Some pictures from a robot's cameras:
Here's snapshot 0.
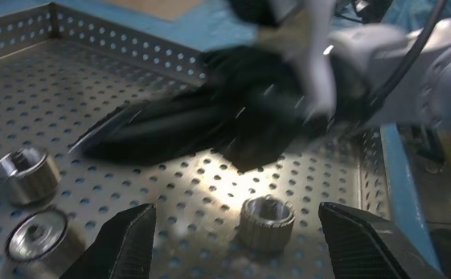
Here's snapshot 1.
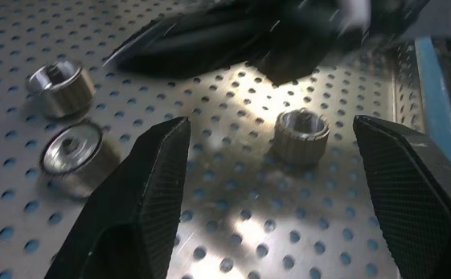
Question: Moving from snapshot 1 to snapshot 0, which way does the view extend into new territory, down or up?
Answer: up

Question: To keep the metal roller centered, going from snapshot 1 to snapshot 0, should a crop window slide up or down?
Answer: down

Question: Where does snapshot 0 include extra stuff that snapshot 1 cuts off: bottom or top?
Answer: top

